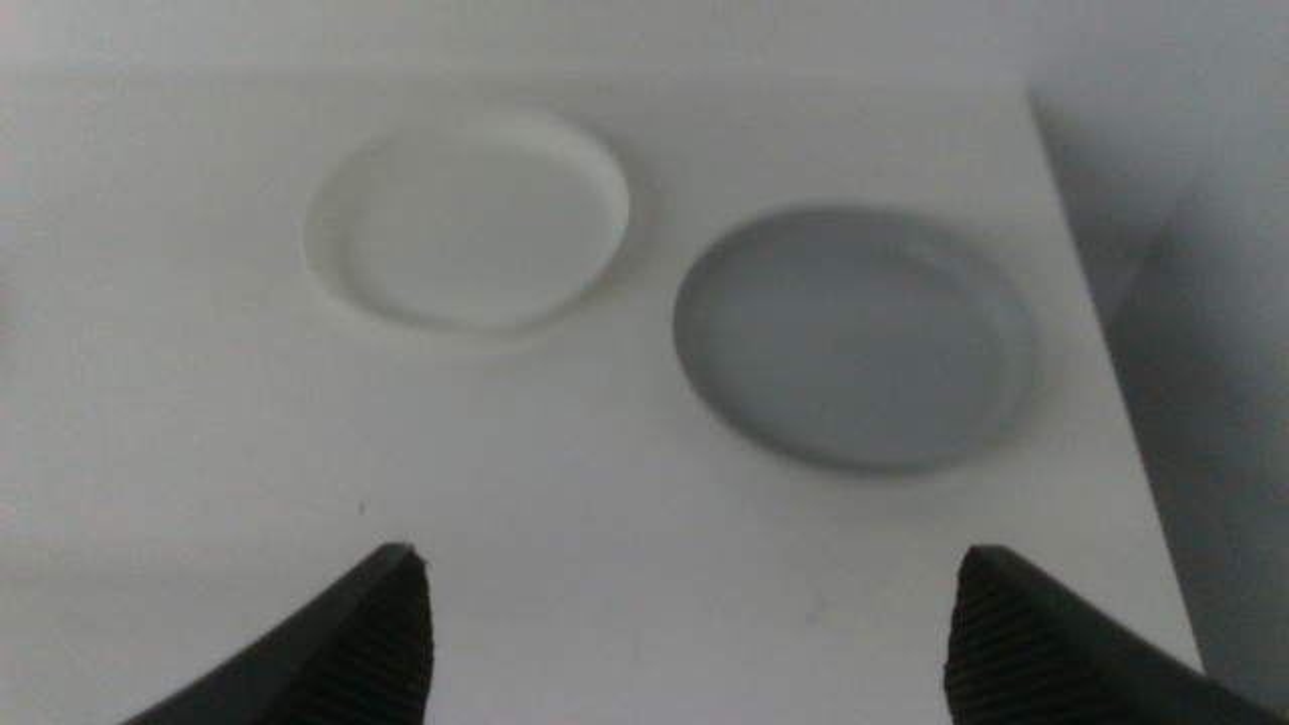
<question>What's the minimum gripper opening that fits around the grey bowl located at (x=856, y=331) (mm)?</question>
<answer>About 188 millimeters across.</answer>
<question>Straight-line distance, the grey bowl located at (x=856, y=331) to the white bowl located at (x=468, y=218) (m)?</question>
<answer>approx 0.243 meters</answer>
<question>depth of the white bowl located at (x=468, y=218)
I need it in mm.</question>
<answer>The depth is 559 millimeters.</answer>
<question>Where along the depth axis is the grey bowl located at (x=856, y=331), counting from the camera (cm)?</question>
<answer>That's 48.9 centimeters.</answer>
